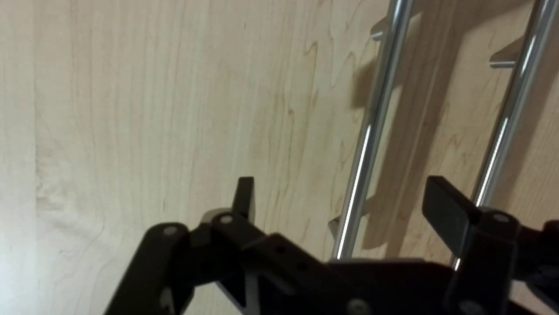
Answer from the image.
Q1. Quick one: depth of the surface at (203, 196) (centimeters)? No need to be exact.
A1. 21 centimeters

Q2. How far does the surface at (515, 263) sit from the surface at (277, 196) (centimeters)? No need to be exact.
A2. 15 centimeters

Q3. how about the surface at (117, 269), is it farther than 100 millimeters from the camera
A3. Yes

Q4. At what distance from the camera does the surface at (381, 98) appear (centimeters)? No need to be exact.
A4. 18 centimeters

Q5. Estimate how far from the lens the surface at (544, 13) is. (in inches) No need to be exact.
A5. 7 inches

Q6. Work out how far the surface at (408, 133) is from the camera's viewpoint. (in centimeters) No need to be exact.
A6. 22 centimeters

